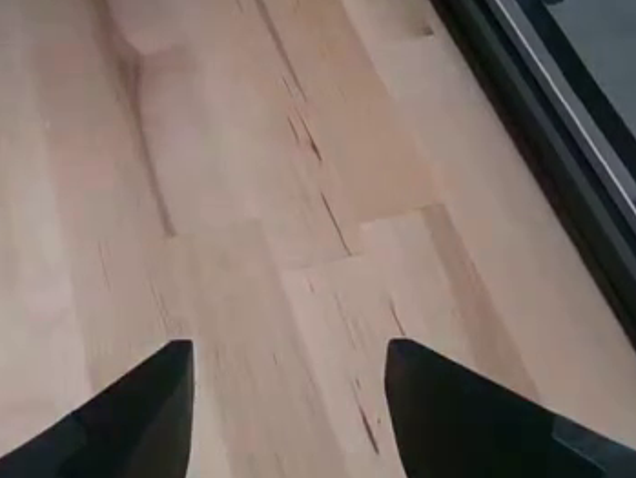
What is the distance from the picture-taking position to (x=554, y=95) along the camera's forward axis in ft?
1.035

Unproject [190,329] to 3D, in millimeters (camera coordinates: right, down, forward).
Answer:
(-53, 37, 238)

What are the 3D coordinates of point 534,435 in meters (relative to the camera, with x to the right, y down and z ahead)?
(0.025, 0.023, 0.072)

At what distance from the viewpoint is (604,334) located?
0.907ft

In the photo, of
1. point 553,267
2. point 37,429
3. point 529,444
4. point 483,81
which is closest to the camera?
point 529,444

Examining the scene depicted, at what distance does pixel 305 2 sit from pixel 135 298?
0.201 meters

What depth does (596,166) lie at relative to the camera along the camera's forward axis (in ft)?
0.980

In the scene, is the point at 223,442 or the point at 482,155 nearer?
the point at 223,442

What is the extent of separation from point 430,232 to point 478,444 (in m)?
0.212

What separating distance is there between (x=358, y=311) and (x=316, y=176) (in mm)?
70

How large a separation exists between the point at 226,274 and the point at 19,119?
12.8 cm

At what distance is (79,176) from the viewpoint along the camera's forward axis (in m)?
0.261

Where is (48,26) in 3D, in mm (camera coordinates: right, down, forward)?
(-143, -113, 299)

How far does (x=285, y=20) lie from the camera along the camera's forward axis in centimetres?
33.2

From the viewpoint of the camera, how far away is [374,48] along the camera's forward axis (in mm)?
335

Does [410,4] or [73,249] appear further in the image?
[410,4]

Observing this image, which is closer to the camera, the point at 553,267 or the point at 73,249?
the point at 73,249

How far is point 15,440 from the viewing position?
0.203 metres

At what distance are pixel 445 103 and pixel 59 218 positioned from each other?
20.4cm

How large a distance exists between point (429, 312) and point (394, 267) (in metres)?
0.025

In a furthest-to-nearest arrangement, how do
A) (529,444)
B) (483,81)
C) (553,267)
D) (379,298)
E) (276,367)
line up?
(483,81)
(553,267)
(379,298)
(276,367)
(529,444)

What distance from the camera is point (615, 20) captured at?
66.49 inches

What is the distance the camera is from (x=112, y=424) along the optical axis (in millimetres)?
67
